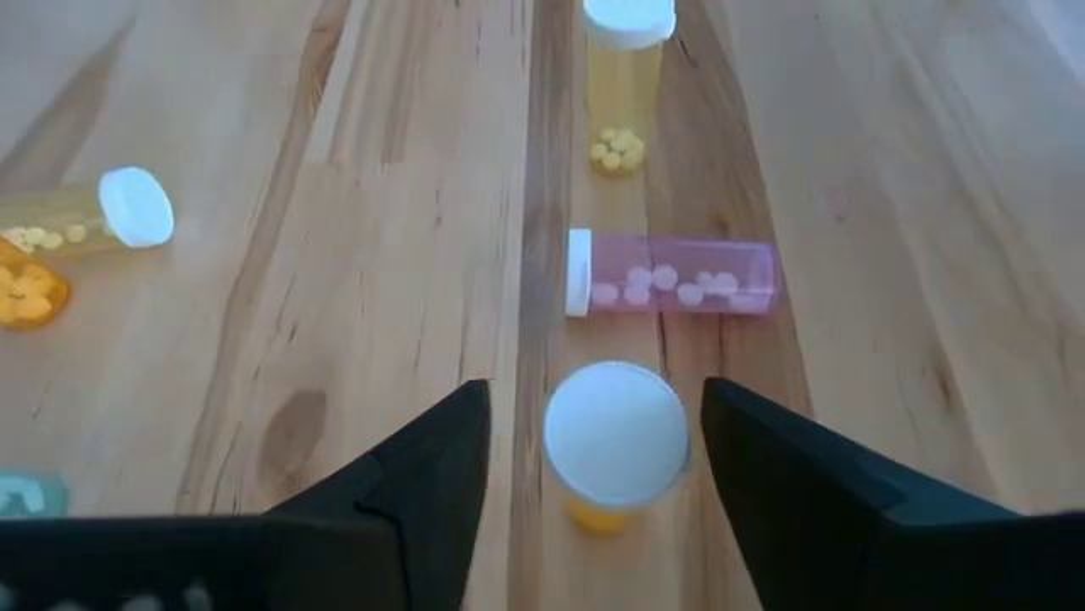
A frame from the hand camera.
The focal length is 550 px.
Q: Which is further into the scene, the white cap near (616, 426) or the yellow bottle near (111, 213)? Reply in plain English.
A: It's the yellow bottle.
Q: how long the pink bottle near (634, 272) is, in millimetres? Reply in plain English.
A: 64 millimeters.
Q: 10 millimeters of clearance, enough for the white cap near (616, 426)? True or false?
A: False
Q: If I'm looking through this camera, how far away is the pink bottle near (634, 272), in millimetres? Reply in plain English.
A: That's 178 millimeters.
